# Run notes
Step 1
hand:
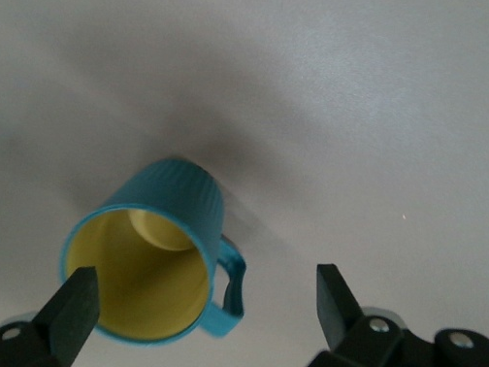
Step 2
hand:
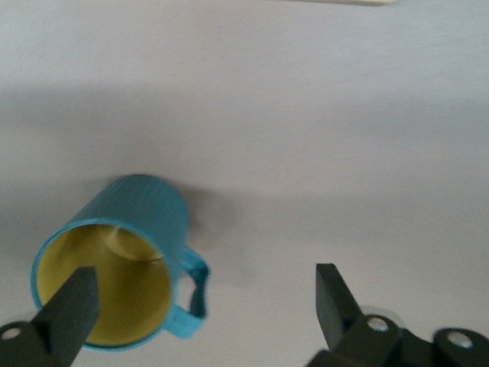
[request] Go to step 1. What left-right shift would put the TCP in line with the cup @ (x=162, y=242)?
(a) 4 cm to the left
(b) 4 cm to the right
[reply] (a)
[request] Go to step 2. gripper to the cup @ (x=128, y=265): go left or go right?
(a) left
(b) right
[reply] (a)
